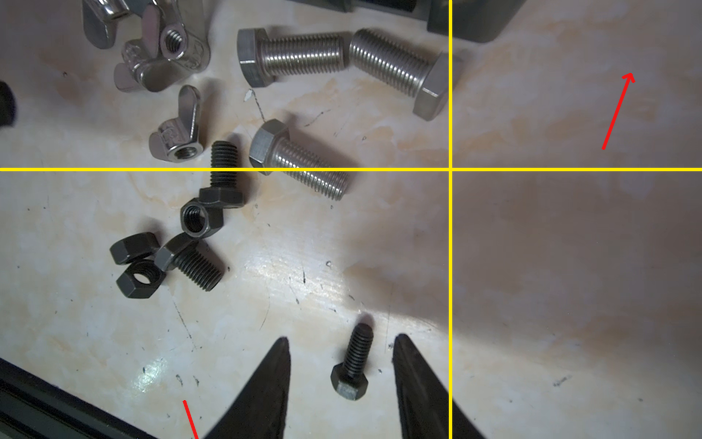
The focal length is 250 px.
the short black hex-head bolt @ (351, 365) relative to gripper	Right by 0.1 in / down by 1.5 in / forward by 0.9 in
